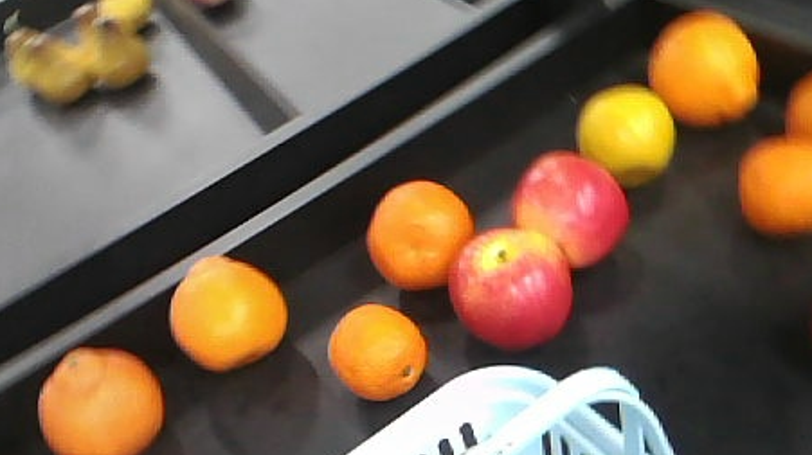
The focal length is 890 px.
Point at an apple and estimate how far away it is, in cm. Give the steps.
Pixel: (510, 277)
Edge pixels: (449, 289), (571, 289)
Span in the image = 571 - 449 = 122 px
Physical span: about 9.2 cm
Depth = focal length * physical span / span in the image = 890 * 9.2 / 122 = 67.1 cm
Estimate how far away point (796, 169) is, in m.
0.675
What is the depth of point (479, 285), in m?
0.659
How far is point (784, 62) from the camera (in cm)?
79.2
